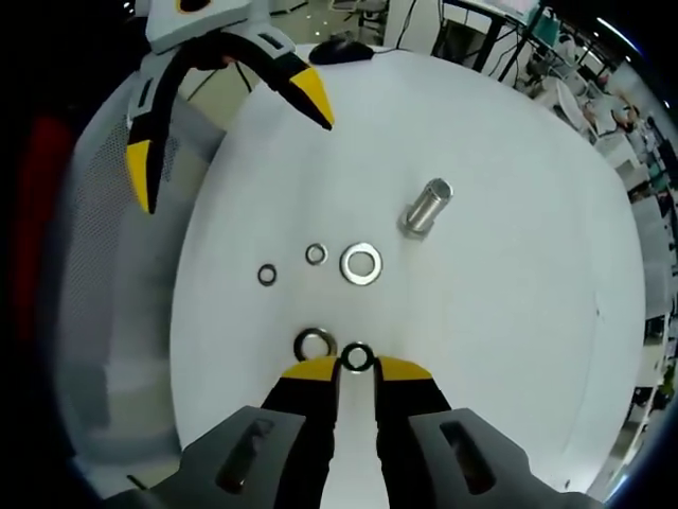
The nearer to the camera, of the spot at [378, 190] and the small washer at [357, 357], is the small washer at [357, 357].
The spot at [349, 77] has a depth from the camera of 26 centimetres.
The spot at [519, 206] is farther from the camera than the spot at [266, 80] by 9 centimetres.
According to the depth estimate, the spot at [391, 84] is 26 centimetres from the camera.
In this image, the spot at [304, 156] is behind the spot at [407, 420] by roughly 16 centimetres.
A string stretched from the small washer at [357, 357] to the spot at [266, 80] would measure 21 centimetres.
